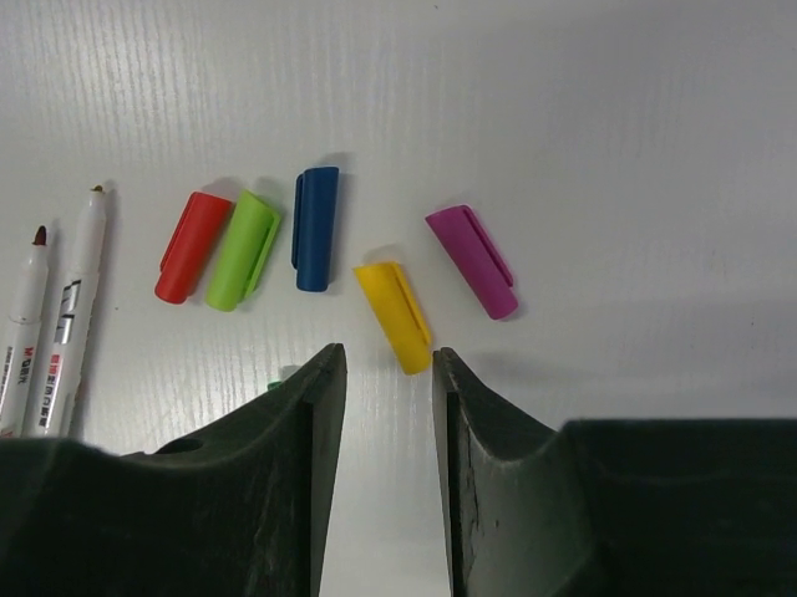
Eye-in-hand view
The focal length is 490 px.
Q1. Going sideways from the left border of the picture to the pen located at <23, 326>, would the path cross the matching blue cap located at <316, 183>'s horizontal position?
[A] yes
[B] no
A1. B

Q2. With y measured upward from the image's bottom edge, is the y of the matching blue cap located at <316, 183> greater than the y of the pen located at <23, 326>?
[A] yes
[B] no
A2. A

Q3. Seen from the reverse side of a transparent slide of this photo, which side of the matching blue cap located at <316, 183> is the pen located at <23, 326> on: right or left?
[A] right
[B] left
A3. A

